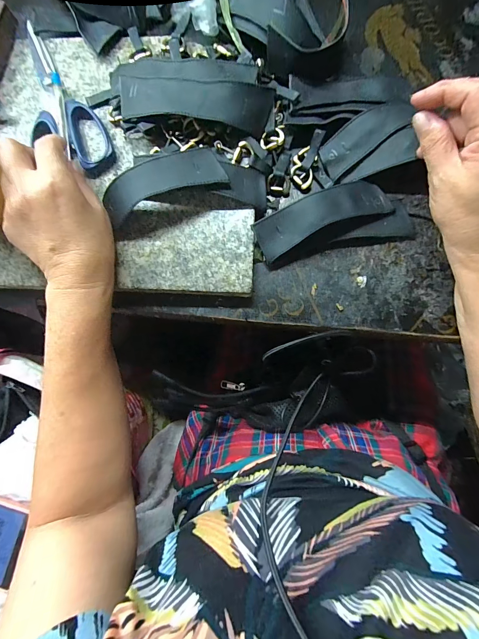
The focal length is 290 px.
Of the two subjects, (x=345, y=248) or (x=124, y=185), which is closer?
(x=124, y=185)

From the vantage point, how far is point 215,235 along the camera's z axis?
11.21 inches

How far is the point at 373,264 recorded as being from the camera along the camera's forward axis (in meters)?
0.290

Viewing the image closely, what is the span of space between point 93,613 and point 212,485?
6.37 inches

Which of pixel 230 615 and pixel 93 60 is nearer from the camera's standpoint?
pixel 230 615

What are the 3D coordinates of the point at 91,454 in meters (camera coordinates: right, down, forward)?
(-0.126, 0.115, 0.251)

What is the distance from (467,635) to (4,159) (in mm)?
419

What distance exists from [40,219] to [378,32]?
394 mm

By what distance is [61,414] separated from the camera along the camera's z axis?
24.8 centimetres

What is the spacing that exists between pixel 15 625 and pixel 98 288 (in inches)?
9.05

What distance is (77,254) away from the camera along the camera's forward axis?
240 mm

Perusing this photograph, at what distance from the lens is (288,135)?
29.7cm

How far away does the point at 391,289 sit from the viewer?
28.6cm

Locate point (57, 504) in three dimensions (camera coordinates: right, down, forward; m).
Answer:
(-0.147, 0.149, 0.237)

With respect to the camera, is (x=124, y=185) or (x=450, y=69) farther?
(x=450, y=69)

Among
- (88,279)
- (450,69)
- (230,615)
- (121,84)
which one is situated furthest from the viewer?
(450,69)

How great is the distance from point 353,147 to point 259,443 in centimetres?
34.3

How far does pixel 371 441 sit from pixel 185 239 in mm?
323

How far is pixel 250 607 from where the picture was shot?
0.177 meters

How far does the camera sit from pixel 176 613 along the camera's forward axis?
0.596 ft

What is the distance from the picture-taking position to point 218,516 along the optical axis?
243 millimetres

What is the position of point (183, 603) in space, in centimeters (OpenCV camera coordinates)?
(-3.5, 18.0, 18.6)

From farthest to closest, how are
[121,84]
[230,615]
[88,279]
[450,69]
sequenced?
[450,69]
[121,84]
[88,279]
[230,615]
